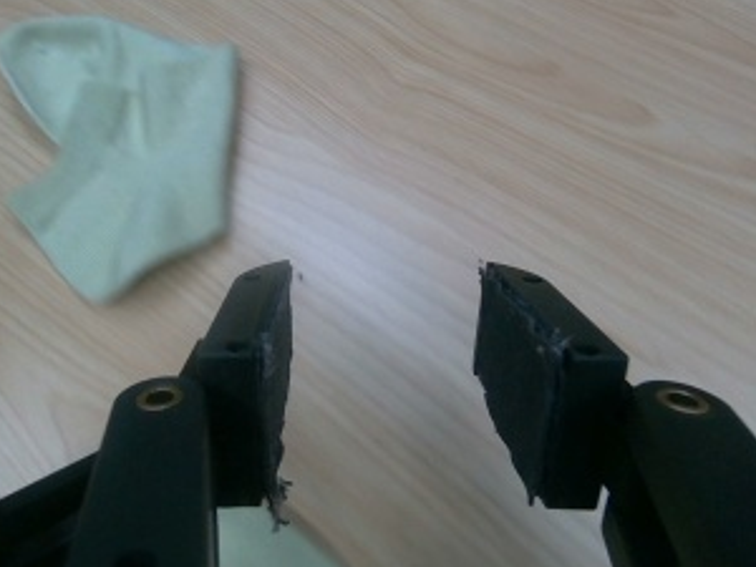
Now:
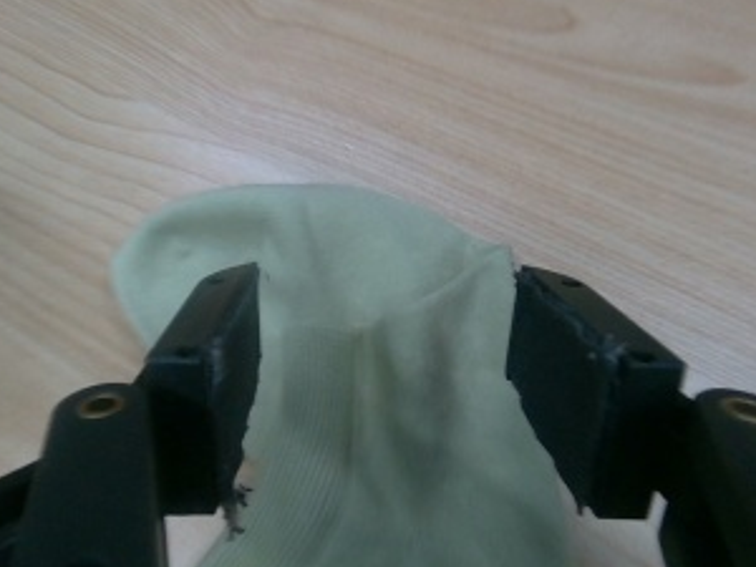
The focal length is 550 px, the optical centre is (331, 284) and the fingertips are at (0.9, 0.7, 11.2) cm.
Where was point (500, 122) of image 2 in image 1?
[584, 189]
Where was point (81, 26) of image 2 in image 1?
[253, 70]
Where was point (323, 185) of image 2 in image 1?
[441, 219]
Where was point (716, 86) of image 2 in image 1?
out of view
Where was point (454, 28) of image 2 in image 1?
[554, 111]
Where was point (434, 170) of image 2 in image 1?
[529, 219]
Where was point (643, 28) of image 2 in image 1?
[706, 130]
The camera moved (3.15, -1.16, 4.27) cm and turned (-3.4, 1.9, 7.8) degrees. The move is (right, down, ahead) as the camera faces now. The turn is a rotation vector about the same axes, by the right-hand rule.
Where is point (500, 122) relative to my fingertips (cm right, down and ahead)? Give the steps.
Same point in image 1: (584, 189)
Lens distortion: small
Corrected for the turn = (584, 189) rotated by (3.4, -1.9, -7.8) degrees = (548, 124)
Parallax in x = 548 - 500 = 48 px
Pixels from centre = 548 - 331 = 217 px
Depth = (focal length * move right - pixels from centre * move ahead) / parallax = (550 * 3.15 - 217 * 4.27) / 48 = (1732.5 - 926.59) / 48 = 805.91 / 48 = 16.8 cm
Right of the camera = (x - centre x) * depth / focal length = (500 - 331) * 16.8 / 550 = 5.2 cm
Down from the camera = (y - centre y) * depth / focal length = (122 - 284) * 16.8 / 550 = -4.9 cm
Offset = (right, down, depth) - fingertips = (5.2, -4.9, 16.8) - (0.9, 0.7, 11.2) = (4.3, -5.6, 5.6) cm
Between the fingers? no
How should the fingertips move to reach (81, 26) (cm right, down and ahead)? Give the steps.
Same point in image 1: (253, 70)
Lens distortion: small
Corrected for the turn = (253, 70) rotated by (3.4, -1.9, -7.8) degrees = (201, 44)
Parallax in x = 201 - 81 = 120 px
Pixels from centre = 201 - 331 = -130 px
Depth = (focal length * move right - pixels from centre * move ahead) / parallax = (550 * 3.15 - (-130) * 4.27) / 120 = (1732.5 - (-555.1)) / 120 = 2287.6 / 120 = 19.1 cm
Right of the camera = (x - centre x) * depth / focal length = (81 - 331) * 19.1 / 550 = -8.7 cm
Down from the camera = (y - centre y) * depth / focal length = (26 - 284) * 19.1 / 550 = -9.0 cm
Offset = (right, down, depth) - fingertips = (-8.7, -9.0, 19.1) - (0.9, 0.7, 11.2) = (-9.6, -9.7, 7.9) cm
Between the fingers? no
